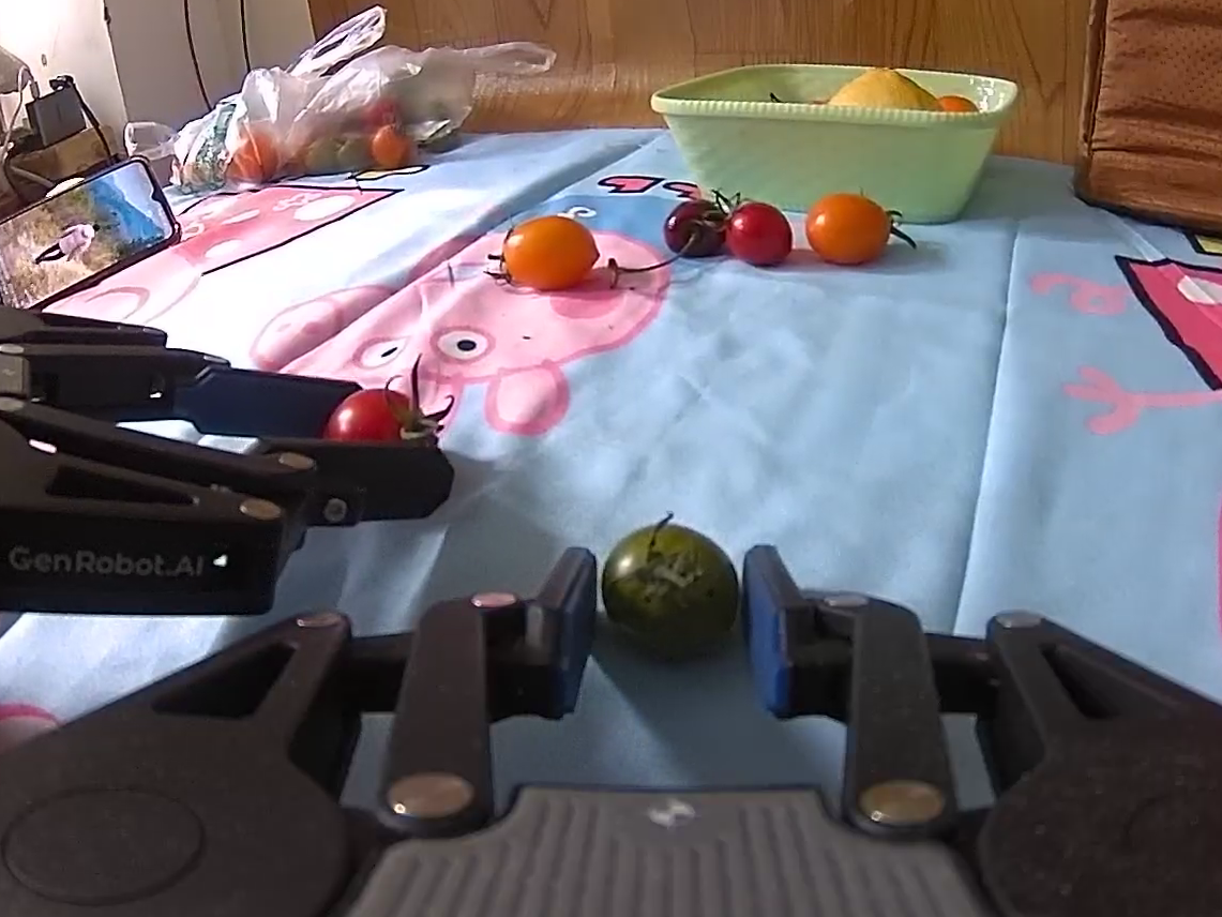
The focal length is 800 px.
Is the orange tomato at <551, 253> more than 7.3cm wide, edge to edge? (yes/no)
no

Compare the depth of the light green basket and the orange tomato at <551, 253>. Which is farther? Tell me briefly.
the light green basket

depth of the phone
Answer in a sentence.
It's about 41.1cm away.

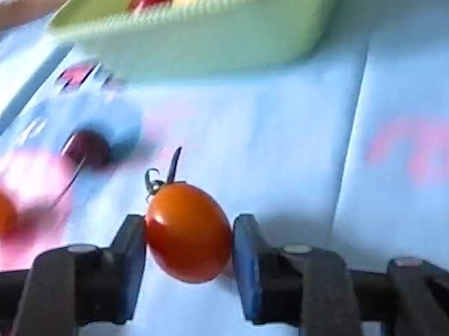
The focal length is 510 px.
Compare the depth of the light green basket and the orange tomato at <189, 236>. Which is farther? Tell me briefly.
the light green basket

